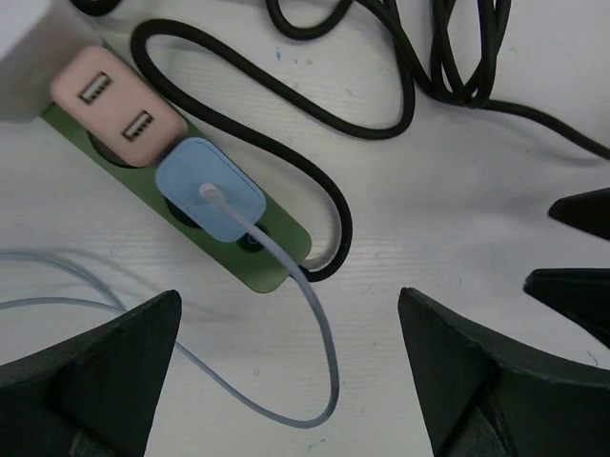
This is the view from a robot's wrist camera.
### I need to line up with the blue plug seen at (210, 190). How far sideways (m)?
0.030 metres left

### Q: how far are the fingertips from the pink plug seen at (114, 105) (m)?
around 0.094 metres

### Tool tip moves 0.06 metres along its heading. Still short of the blue plug seen at (210, 190) afterwards?
no

